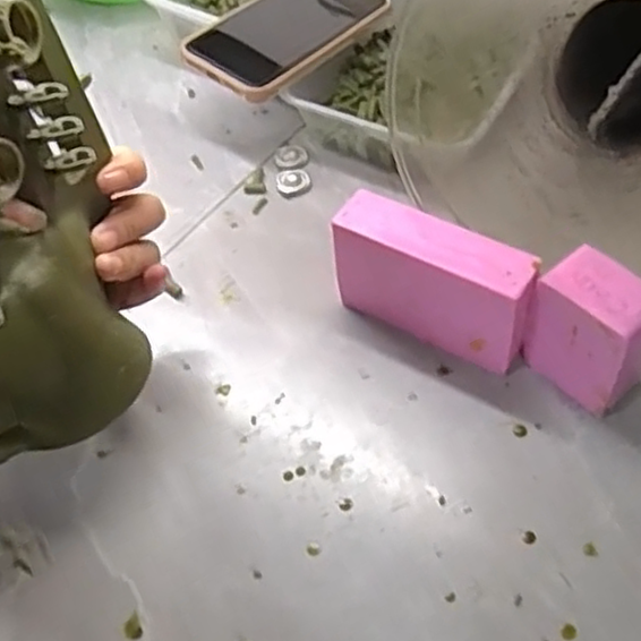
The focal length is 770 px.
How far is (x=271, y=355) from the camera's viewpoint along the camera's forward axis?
1.442 feet

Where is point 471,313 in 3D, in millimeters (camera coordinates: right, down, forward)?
(81, -4, 405)

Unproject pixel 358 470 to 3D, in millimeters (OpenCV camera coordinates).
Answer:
(19, 74, 391)

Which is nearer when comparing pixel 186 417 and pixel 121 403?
pixel 121 403

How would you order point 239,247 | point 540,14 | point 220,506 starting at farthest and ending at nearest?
1. point 239,247
2. point 540,14
3. point 220,506

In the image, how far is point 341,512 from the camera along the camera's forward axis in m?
0.38

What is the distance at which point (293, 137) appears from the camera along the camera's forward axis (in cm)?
55.6

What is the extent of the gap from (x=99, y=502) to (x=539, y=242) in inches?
10.90

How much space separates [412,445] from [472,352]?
61mm

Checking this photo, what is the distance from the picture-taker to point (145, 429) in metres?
0.42

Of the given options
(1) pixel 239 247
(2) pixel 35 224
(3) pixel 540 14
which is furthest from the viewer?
(1) pixel 239 247

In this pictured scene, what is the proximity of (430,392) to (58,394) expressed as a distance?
187mm

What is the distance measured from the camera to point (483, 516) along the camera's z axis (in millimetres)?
369

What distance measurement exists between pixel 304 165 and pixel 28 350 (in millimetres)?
265

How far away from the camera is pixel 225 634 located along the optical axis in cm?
34.8

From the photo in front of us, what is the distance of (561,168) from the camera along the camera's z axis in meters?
0.47

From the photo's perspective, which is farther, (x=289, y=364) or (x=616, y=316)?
(x=289, y=364)

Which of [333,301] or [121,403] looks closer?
[121,403]

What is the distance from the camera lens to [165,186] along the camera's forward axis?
535 millimetres

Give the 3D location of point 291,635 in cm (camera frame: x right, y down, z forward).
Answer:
(-1.2, 13.4, 34.4)

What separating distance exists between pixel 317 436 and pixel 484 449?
0.280 feet

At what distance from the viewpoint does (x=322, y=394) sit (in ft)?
1.38

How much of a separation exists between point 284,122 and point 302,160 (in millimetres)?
46
